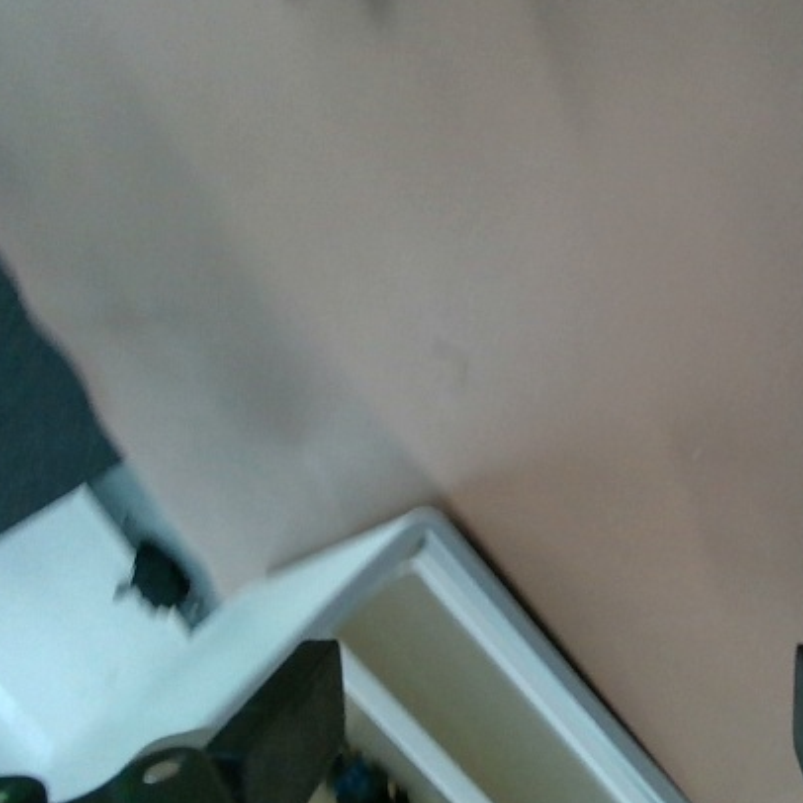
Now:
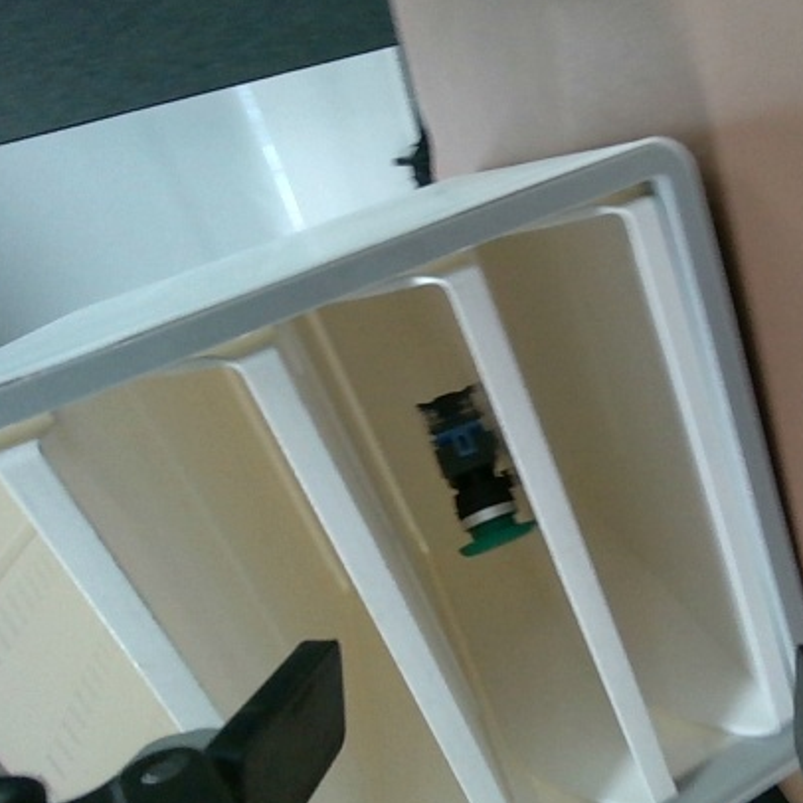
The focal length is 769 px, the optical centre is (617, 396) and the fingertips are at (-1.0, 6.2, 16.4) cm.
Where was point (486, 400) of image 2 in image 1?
[371, 731]
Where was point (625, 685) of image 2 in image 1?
out of view
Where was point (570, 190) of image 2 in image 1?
[378, 568]
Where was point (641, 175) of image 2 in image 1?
[417, 535]
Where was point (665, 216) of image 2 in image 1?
[442, 555]
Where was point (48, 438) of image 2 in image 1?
out of view
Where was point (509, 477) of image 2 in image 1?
[402, 790]
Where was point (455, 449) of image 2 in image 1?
[351, 793]
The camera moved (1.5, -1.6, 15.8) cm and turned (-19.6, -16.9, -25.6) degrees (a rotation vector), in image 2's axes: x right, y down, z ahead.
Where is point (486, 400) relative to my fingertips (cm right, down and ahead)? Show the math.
Same point in image 1: (371, 731)
Lens distortion: small
With the camera's turn undone = (371, 731) rotated by (19.6, 16.9, 25.6) degrees = (558, 372)
Shift in x = 558 - 486 = 72 px
Pixels from centre = 558 - 617 = -59 px
Depth = (focal length × move right - pixels from centre × move ahead) / shift = (769 × 1.5 - (-59) × 15.8) / 72 = (1153.5 - (-932.2)) / 72 = 2085.7 / 72 = 29.0 cm
Right of the camera = (x - centre x) × depth / focal length = (486 - 617) × 29.0 / 769 = -4.9 cm
Down from the camera = (y - centre y) × depth / focal length = (400 - 396) × 29.0 / 769 = 0.2 cm
Offset = (right, down, depth) - fingertips = (-4.9, 0.2, 29.0) - (-1.0, 6.2, 16.4) = (-3.9, -6.0, 12.6) cm
Would closing now pinch that exact spot? no
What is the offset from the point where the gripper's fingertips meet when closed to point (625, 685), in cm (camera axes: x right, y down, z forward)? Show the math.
Same point in image 1: out of view, so can't triangulate
Estimated depth ≈ 30.9 cm
Right of the camera = (x - centre x) × depth / focal length = (625 - 617) × 30.9 / 769 = 0.3 cm
Down from the camera = (y - centre y) × depth / focal length = (685 - 396) × 30.9 / 769 = 11.6 cm
Offset = (right, down, depth) - fingertips = (0.3, 11.6, 30.9) - (-1.0, 6.2, 16.4) = (1.3, 5.4, 14.5) cm
Would closing now pinch that exact spot? no
